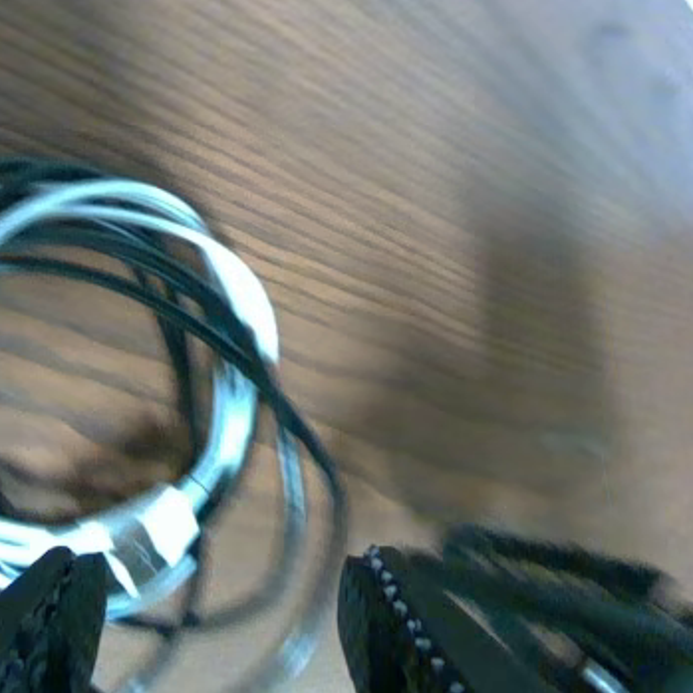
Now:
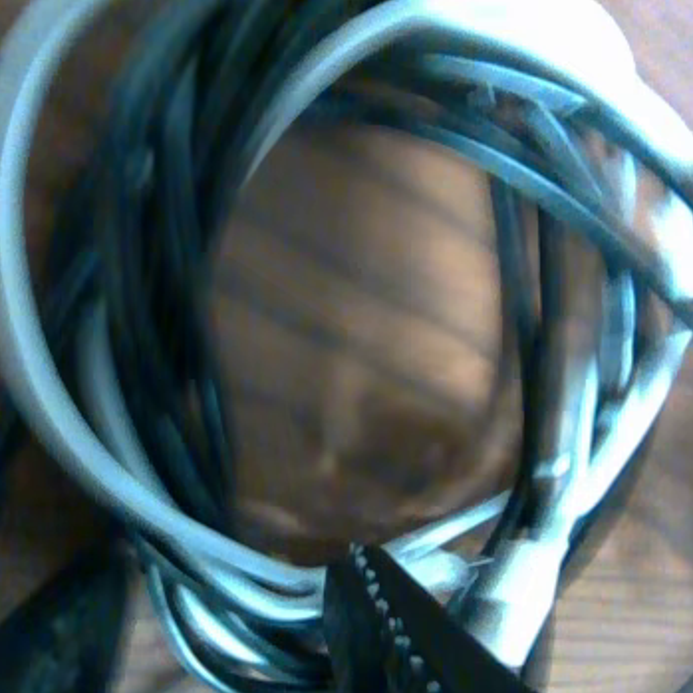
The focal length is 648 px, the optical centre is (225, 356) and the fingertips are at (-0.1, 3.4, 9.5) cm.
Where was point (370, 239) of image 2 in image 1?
[91, 310]
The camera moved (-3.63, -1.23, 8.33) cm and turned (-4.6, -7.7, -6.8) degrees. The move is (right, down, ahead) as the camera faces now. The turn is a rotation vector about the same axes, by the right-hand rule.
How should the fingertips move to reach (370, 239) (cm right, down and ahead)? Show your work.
In image 1: (91, 310)
Lens distortion: small
Corrected for the turn = (91, 310) rotated by (4.6, 7.7, 6.8) degrees = (188, 248)
Parallax in x = 188 − 370 = -182 px
Pixels from centre = 188 − 225 = -37 px
Depth = (focal length × move right − pixels from centre × move ahead) ÷ parallax = (648 × (-3.63) − (-37) × 8.33) ÷ (-182) = (-2352.24 − (-308.21)) ÷ (-182) = -2044.03 ÷ (-182) = 11.2 cm
Right of the camera = (x − centre x) × depth ÷ focal length = (370 − 225) × 11.2 ÷ 648 = 2.5 cm
Down from the camera = (y − centre y) × depth ÷ focal length = (239 − 356) × 11.2 ÷ 648 = -2.0 cm
Offset = (right, down, depth) − fingertips = (2.5, -2.0, 11.2) − (-0.1, 3.4, 9.5) = (2.6, -5.4, 1.7) cm
Would the fingertips close on that exact spot? no
